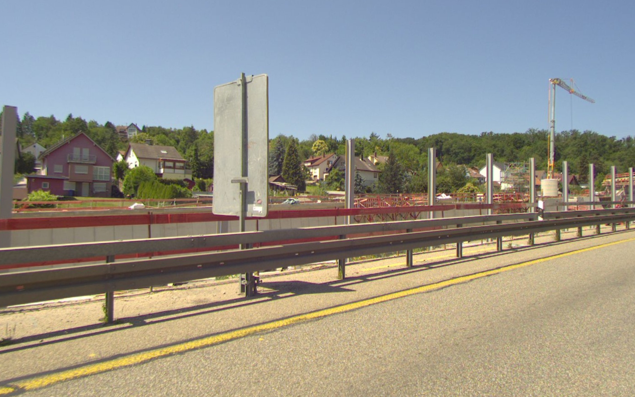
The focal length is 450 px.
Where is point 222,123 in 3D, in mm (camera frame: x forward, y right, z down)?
(7130, -1528, -1155)

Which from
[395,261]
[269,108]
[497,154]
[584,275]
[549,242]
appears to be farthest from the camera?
[497,154]

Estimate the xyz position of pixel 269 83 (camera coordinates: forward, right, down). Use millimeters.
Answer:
(6500, -712, -1611)

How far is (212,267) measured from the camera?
34.9m

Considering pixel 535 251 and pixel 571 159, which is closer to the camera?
pixel 535 251

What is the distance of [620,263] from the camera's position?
31.9 feet

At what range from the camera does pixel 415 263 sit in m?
9.52

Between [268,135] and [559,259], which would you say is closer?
[268,135]

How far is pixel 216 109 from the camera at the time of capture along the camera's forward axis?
720 cm

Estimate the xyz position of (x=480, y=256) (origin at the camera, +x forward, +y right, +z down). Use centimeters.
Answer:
(1052, 364, 126)

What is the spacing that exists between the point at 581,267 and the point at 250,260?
3055 cm

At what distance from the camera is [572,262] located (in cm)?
987

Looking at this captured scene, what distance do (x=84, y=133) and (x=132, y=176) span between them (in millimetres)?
10847

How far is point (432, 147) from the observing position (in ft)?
62.0

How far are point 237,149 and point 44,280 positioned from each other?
85.0ft

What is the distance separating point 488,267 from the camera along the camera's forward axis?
9.06 metres

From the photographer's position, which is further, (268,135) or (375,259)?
(375,259)

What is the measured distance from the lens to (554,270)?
887 centimetres

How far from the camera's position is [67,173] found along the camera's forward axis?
2738 inches

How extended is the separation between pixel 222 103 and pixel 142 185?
66.4m

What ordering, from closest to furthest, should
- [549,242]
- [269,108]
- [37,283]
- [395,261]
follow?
[269,108] < [395,261] < [549,242] < [37,283]

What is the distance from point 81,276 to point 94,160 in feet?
166

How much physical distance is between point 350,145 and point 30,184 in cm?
5704
